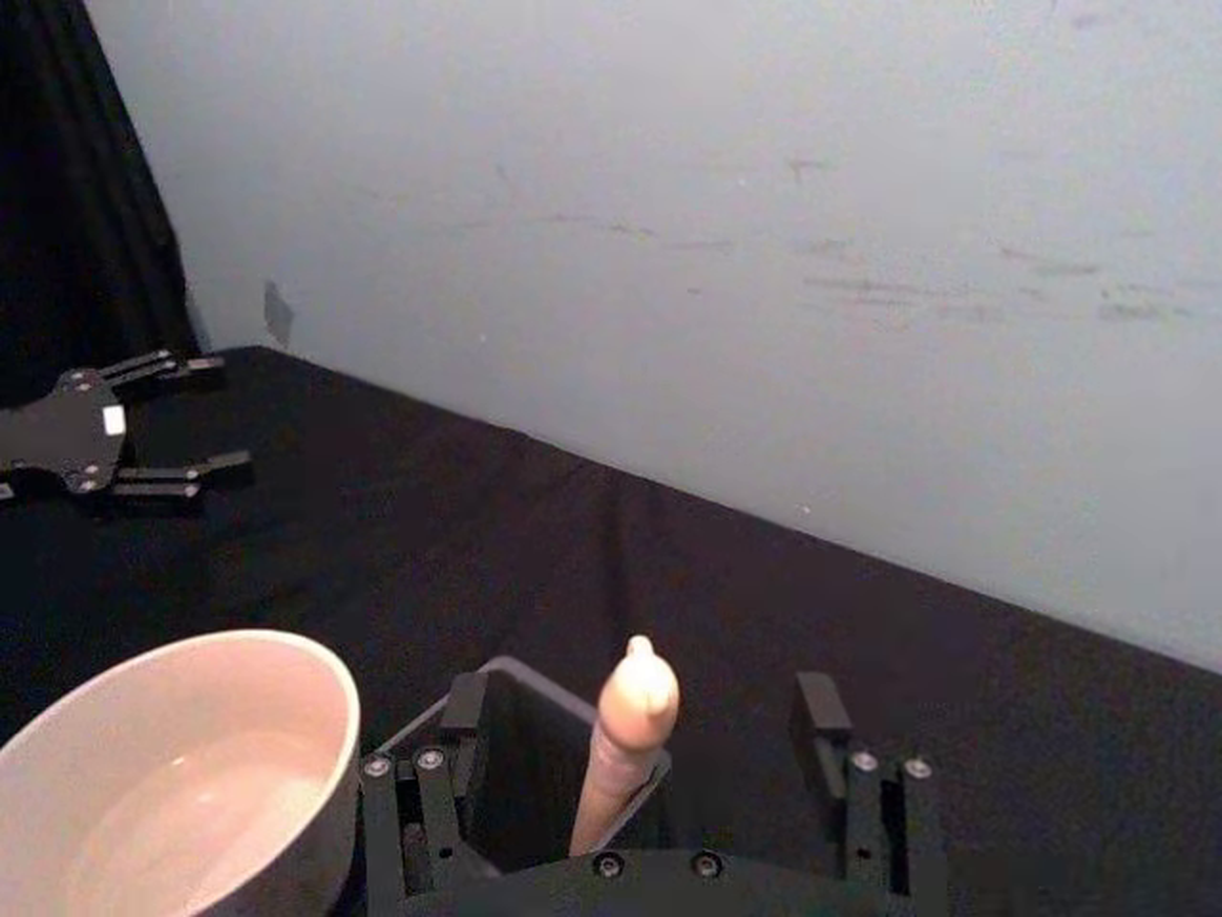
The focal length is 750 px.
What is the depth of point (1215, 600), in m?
0.346
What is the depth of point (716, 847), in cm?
29.3
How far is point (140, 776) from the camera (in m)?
0.302
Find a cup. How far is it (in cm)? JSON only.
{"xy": [174, 784], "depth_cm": 30.8}
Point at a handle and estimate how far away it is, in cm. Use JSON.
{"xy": [631, 734], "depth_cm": 16.1}
